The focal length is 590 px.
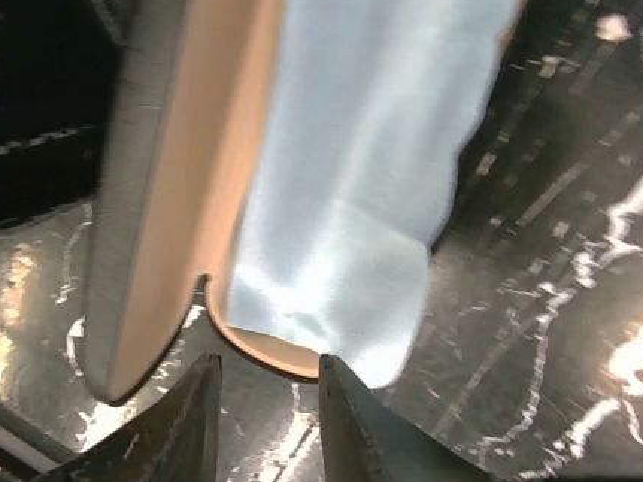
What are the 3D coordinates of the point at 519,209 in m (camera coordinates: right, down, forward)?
(0.061, -0.010, 0.186)

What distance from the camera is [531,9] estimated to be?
164 mm

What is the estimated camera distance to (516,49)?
0.168 m

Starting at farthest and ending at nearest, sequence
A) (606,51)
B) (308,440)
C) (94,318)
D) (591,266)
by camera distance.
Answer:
(308,440)
(591,266)
(606,51)
(94,318)

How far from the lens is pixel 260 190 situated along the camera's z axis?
18.8cm

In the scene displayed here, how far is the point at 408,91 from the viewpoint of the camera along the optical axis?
0.571 ft

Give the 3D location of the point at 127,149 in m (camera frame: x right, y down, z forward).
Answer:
(-0.040, -0.019, 0.119)

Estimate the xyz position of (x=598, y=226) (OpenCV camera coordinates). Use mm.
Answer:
(83, -4, 182)

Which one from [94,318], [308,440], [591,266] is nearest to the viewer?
[94,318]

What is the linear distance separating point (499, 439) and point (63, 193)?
17.5 centimetres

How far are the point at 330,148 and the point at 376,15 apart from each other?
0.040 meters

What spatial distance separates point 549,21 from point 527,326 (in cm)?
9.6

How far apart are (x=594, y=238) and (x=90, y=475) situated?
16.1cm

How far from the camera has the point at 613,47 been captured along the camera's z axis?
0.163m

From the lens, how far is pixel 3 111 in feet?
0.382

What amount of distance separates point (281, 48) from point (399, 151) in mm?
47

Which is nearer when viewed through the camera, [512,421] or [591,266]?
[591,266]

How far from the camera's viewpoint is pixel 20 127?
123mm

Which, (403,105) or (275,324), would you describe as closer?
(403,105)

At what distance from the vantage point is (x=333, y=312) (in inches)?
7.72

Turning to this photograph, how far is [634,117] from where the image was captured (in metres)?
0.168

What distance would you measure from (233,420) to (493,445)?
10.4 centimetres
